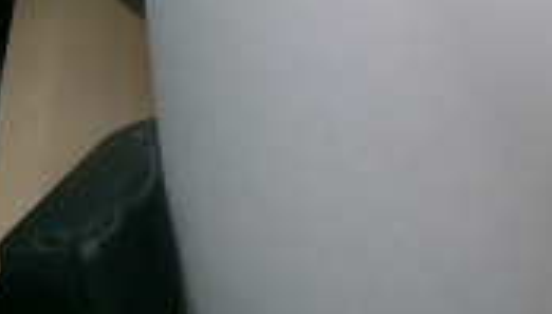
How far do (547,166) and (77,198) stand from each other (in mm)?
48

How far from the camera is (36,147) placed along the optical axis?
27.9 cm

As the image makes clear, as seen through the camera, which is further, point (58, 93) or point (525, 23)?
point (58, 93)

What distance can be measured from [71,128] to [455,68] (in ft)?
0.796

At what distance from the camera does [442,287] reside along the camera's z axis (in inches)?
2.34

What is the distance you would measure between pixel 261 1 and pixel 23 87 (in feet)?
0.846

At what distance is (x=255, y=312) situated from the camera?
0.069 meters

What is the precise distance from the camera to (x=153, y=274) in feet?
0.257

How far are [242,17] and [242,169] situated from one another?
14 mm

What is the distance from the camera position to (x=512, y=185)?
5.7 cm

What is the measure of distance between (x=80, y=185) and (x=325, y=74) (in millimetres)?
34

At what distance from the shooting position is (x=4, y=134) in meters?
0.286

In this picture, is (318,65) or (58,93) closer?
(318,65)

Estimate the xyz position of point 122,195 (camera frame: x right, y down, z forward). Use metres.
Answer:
(-0.016, 0.004, 0.075)

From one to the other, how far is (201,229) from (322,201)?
0.054ft

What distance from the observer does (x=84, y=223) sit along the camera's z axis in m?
0.070

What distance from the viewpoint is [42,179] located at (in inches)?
10.63

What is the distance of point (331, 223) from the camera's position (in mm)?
62

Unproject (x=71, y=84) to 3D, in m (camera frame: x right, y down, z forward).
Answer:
(-0.081, -0.030, 0.292)

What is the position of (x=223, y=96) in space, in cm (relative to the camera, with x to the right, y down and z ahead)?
(-0.5, -0.6, 6.6)

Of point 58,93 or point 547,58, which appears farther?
point 58,93
